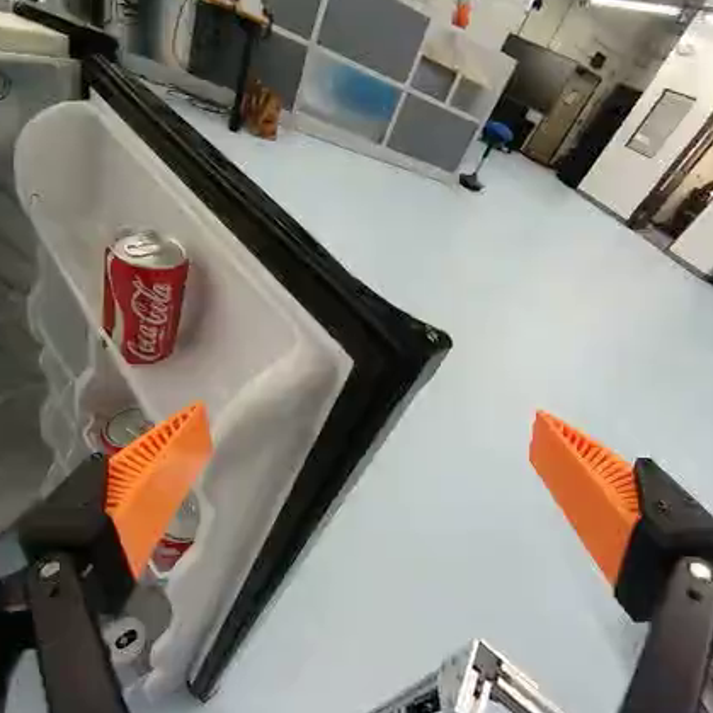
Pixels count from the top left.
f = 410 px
Depth to the red drink can @ x=145, y=264, please. Roughly is fine. Answer in a sentence.
Answer: Relative to the camera, the red drink can @ x=145, y=264 sits at a depth of 28 centimeters.
Width of the red drink can @ x=145, y=264 please. Roughly is fine. Answer in a sentence.
Answer: In reality, the red drink can @ x=145, y=264 is 6 centimeters wide.
Determine the length of the red drink can @ x=145, y=264. Roughly is fine. Answer in a sentence.
Answer: The physical length of the red drink can @ x=145, y=264 comes to roughly 11 centimeters.
